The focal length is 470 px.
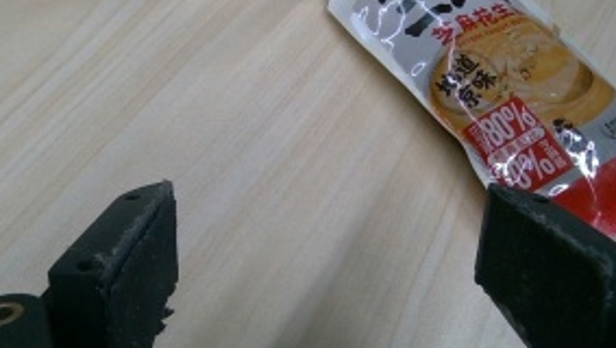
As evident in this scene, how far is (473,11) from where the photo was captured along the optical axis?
0.594ft

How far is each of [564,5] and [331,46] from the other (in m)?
0.120

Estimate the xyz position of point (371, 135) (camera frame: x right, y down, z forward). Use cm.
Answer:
(2.2, -1.3, 16.9)

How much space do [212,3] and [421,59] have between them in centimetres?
8.4

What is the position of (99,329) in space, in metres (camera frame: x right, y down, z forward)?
(-0.030, 0.022, 0.065)

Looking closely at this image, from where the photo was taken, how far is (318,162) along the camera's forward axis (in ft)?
0.524

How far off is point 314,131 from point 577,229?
99 mm

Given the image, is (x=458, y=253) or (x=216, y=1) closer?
(x=458, y=253)

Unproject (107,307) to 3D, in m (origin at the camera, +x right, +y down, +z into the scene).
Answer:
(-0.028, 0.019, 0.065)

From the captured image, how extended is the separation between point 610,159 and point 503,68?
46mm

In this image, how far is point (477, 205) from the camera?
16.2 centimetres

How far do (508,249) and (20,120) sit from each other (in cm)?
14.5

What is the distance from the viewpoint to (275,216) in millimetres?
147

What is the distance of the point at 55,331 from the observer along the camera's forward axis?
6.6 centimetres

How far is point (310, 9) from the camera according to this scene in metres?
0.195

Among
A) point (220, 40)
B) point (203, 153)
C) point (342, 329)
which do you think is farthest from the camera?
point (220, 40)

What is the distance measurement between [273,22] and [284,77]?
0.028m

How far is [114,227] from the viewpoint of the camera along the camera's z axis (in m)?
0.077

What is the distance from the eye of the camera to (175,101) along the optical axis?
0.161m

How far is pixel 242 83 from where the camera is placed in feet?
0.558

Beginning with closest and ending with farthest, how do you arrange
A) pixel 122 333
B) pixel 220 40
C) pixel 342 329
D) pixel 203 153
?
pixel 122 333 → pixel 342 329 → pixel 203 153 → pixel 220 40

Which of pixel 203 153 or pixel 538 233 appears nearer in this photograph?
pixel 538 233

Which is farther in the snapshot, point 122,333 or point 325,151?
point 325,151
